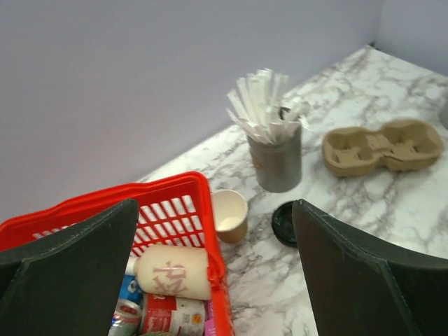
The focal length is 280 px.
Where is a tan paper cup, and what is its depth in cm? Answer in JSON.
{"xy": [231, 209], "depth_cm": 56.5}
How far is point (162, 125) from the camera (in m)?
0.667
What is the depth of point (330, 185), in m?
0.594
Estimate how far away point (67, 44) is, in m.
0.463
